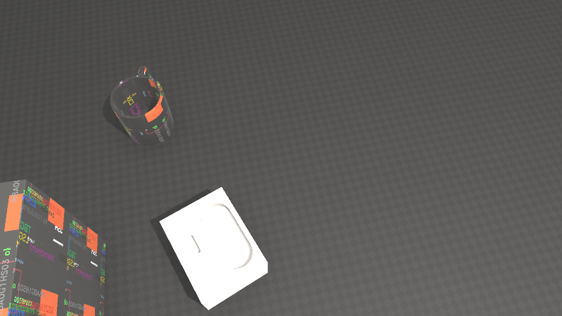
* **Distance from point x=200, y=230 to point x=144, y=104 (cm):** 24
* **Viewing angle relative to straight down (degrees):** 27
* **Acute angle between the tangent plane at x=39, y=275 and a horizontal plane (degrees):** 90
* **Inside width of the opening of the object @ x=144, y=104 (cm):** 6
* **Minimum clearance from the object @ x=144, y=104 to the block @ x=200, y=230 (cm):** 13
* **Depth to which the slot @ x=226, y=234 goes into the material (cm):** 1
